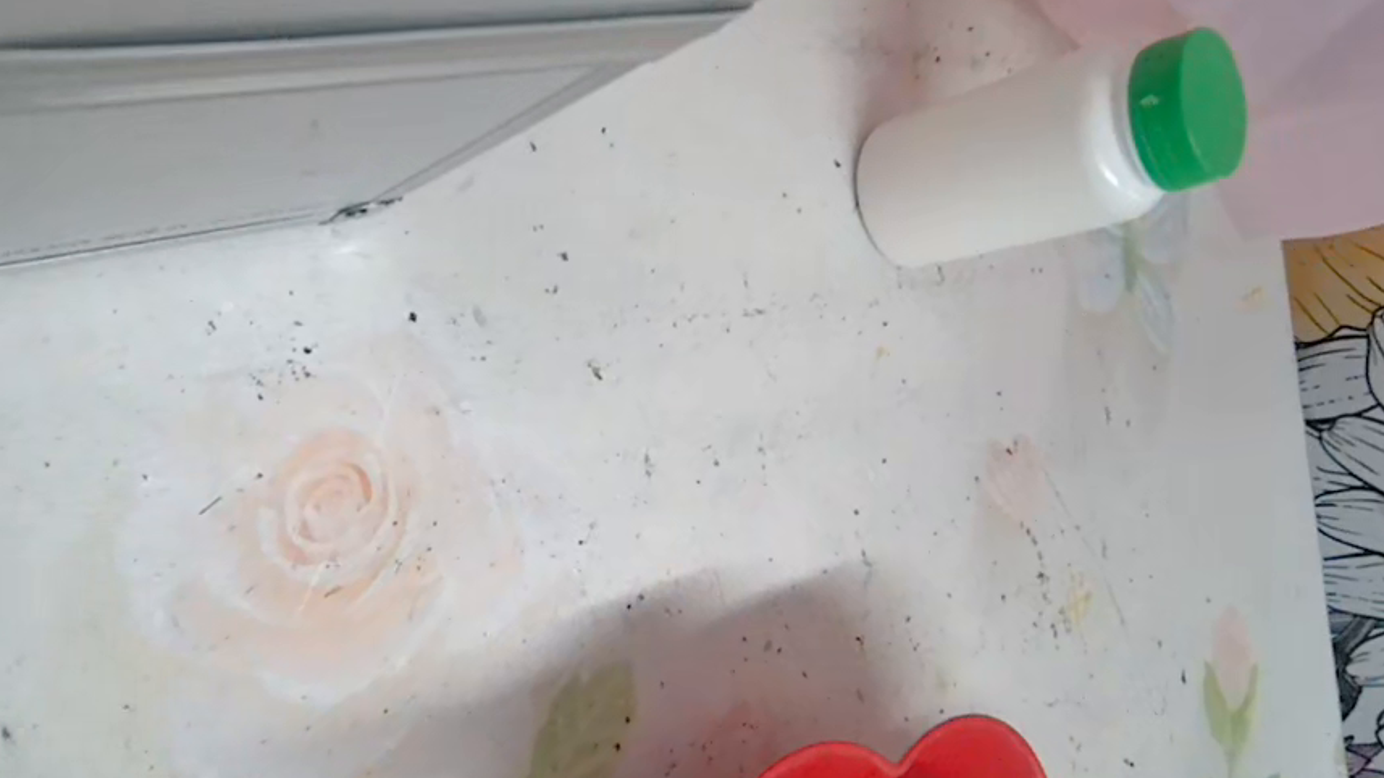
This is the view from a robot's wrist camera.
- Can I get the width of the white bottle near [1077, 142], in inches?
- roughly 1.9 in
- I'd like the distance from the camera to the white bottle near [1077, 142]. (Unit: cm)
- roughly 31.3 cm
